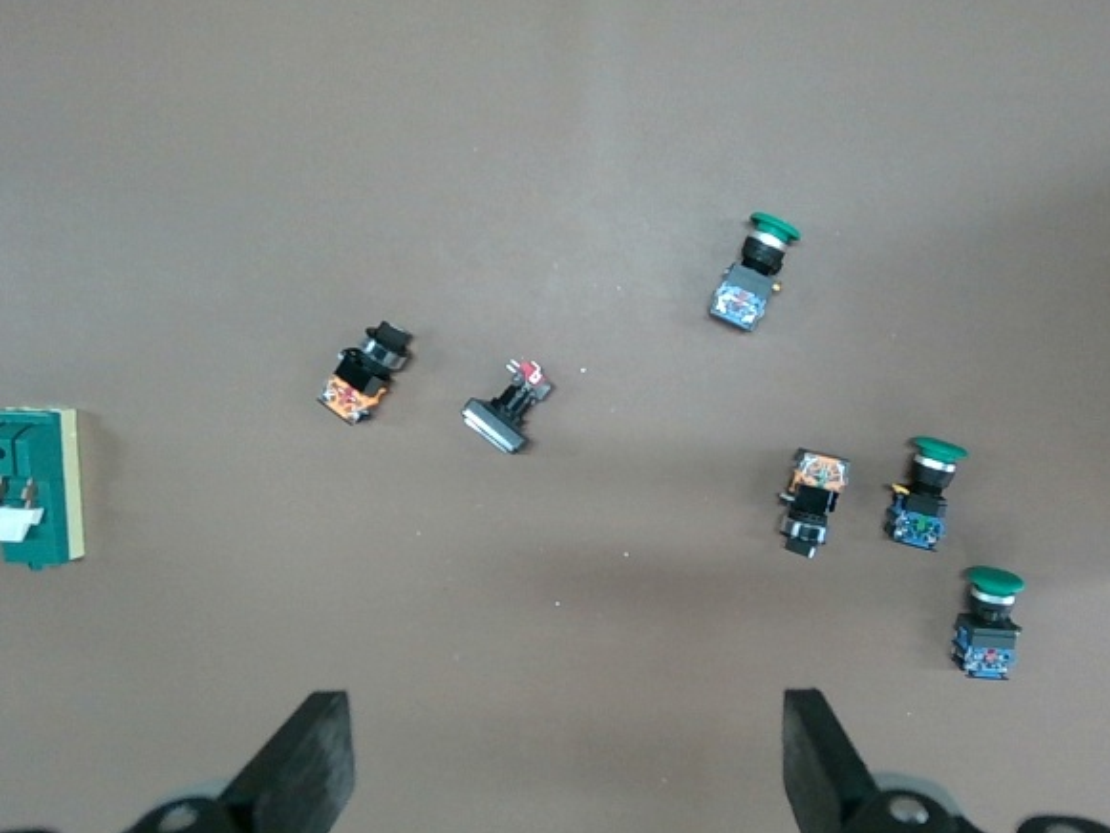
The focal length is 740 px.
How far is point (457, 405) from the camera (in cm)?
56.3
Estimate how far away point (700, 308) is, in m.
0.545
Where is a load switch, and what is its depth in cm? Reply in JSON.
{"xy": [39, 488], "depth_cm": 54.9}
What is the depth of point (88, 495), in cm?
58.6
